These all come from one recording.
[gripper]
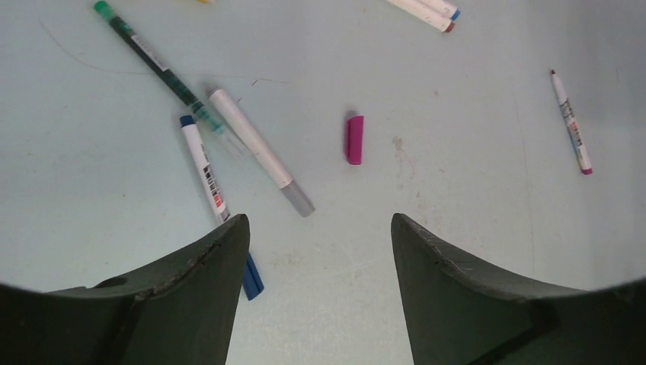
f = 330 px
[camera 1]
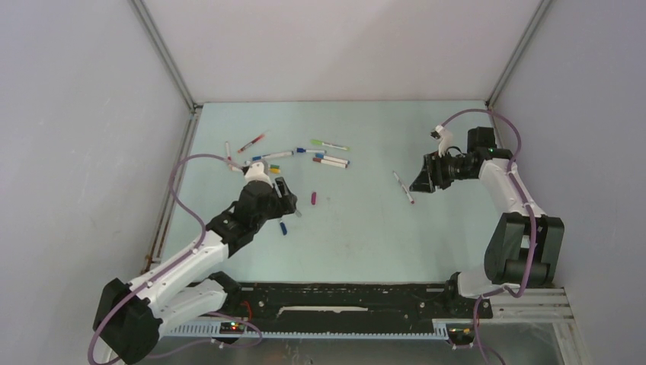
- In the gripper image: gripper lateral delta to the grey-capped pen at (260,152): Left by 4.6 centimeters
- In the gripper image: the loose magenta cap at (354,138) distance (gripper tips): 14.2 centimeters
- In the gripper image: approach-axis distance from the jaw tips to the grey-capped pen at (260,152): 9.4 centimeters
